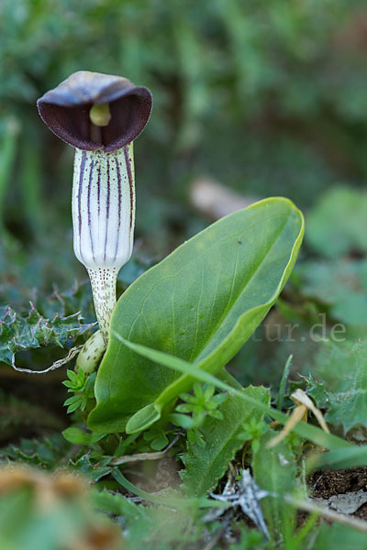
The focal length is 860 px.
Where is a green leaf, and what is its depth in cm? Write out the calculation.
Pixel: (242, 395)
Endpoints: (117, 336), (352, 446)
Span in pixels = sqrt((352 - 117)**2 + (446 - 336)**2) = 259 px
Real span ~ 4.7 cm
Depth = focal length * real span / span in pixels = 860 * 4.7 / 259 = 15.6 cm
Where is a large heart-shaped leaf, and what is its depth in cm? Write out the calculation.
Pixel: (196, 308)
Endpoints: (88, 423), (294, 205)
Span in pixels = sqrt((294 - 88)**2 + (423 - 205)**2) = 300 px
Real span ~ 6.0 cm
Depth = focal length * real span / span in pixels = 860 * 6.0 / 300 = 17.2 cm
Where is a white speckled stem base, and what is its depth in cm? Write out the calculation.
Pixel: (104, 296)
Endpoints: (103, 268), (105, 344)
Span in pixels = sqrt((105 - 103)**2 + (344 - 268)**2) = 76 px
Real span ~ 1.6 cm
Depth = focal length * real span / span in pixels = 860 * 1.6 / 76 = 18.1 cm
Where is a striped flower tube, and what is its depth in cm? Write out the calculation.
Pixel: (100, 171)
Endpoints: (94, 72), (107, 340)
Span in pixels = sqrt((107 - 94)**2 + (340 - 72)**2) = 268 px
Real span ~ 5.3 cm
Depth = focal length * real span / span in pixels = 860 * 5.3 / 268 = 17.0 cm
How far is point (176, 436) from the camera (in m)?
0.18
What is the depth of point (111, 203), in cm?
17.2
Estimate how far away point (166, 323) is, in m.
0.17
